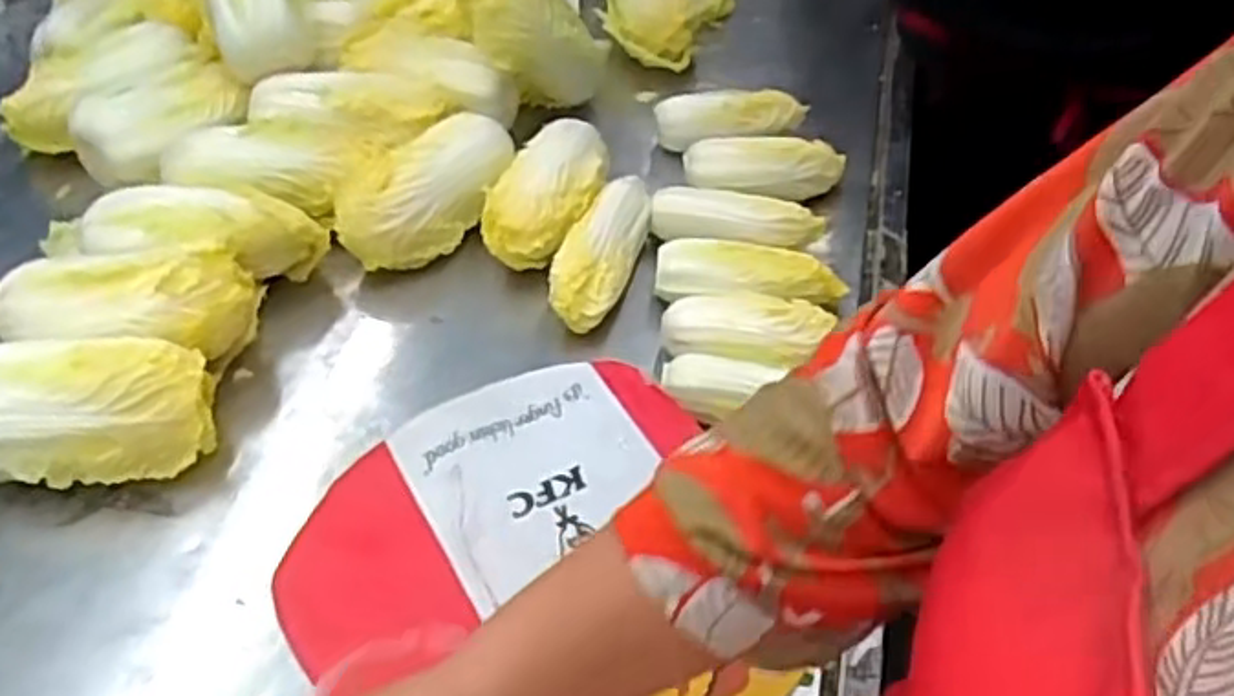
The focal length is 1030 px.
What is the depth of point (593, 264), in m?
0.675
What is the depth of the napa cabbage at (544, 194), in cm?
72.2
